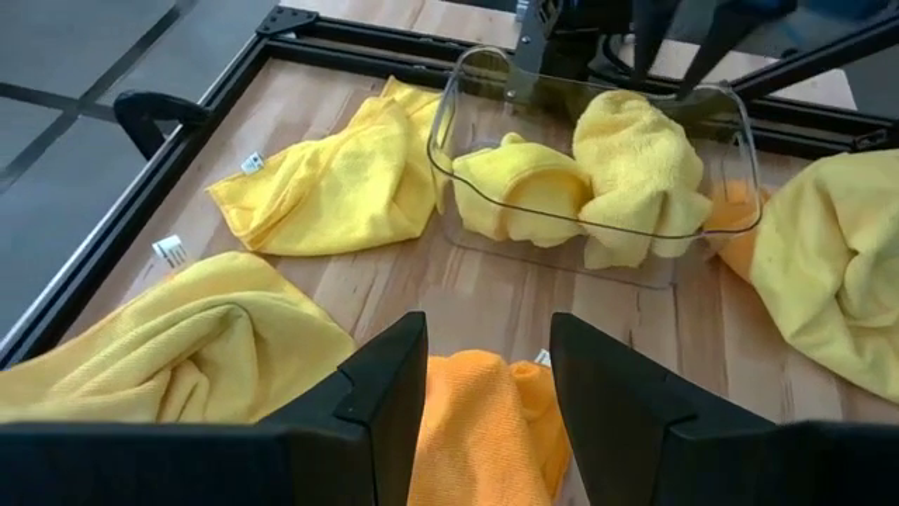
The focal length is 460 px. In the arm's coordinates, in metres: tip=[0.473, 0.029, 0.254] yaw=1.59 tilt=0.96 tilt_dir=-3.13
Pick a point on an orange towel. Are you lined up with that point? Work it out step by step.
Orange towel: pixel (478, 420)
Where the gripper would land if it went straight down: (468, 480)
Error right in the image ~ 0.007 m
Error up in the image ~ 0.031 m
Image right, in the arm's axes = (cos(yaw), sin(yaw)) = (cos(1.59), sin(1.59)) = (-0.019, 1.000)
Image up, in the arm's axes = (-sin(yaw), cos(yaw)) = (-1.000, -0.019)
Move = error right * image right + error up * image up = 0.007 * (-0.019, 1.000) + 0.031 * (-1.000, -0.019) = (-0.031, 0.006) m
New position = tip + move = (0.473, 0.029) + (-0.031, 0.006) = (0.442, 0.035) m
Distance to move = sqrt((-0.031)**2 + 0.006**2) = 0.032 m
Lined up (within 0.02 m)? 0.032 >= 0.02, so no
